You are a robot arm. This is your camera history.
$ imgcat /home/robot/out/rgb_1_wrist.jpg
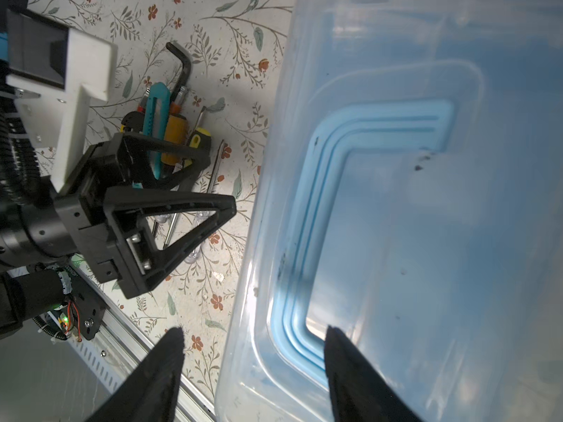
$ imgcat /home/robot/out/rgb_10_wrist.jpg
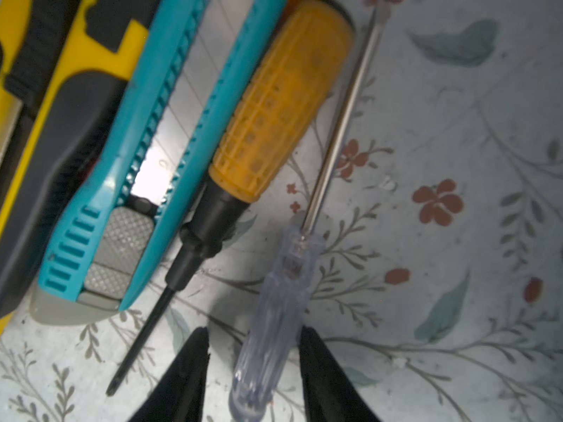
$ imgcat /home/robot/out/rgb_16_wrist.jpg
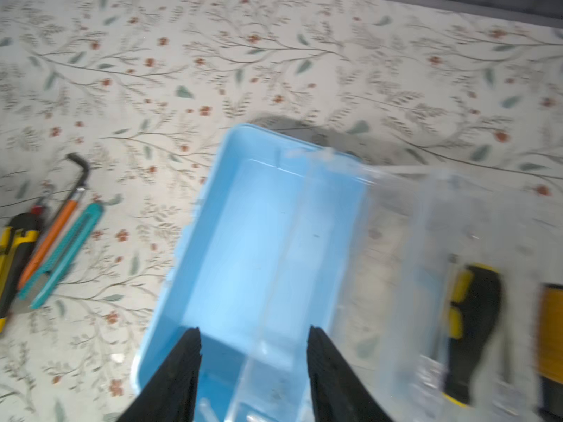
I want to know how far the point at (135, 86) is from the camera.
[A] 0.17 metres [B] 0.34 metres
B

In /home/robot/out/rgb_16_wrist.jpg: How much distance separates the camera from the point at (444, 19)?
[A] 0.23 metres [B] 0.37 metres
B

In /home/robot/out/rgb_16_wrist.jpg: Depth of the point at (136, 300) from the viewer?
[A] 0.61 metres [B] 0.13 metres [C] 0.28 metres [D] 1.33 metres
C

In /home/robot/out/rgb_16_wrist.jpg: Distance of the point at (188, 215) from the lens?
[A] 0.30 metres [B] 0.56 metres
A

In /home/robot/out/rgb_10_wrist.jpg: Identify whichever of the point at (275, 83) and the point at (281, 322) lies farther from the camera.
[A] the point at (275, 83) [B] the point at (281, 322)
B

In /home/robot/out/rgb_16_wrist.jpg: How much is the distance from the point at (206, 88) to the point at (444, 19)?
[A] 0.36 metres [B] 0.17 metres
A

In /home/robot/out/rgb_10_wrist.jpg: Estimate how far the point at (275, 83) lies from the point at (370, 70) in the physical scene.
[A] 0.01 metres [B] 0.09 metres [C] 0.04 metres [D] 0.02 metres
C

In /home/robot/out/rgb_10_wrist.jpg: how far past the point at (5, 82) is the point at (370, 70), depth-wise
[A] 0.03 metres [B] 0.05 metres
A

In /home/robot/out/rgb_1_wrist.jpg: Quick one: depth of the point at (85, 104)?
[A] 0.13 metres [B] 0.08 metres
A

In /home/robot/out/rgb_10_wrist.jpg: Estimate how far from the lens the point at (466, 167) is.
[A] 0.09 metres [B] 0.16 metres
A

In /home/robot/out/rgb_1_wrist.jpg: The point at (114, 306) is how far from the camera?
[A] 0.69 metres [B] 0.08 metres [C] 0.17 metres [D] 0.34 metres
D

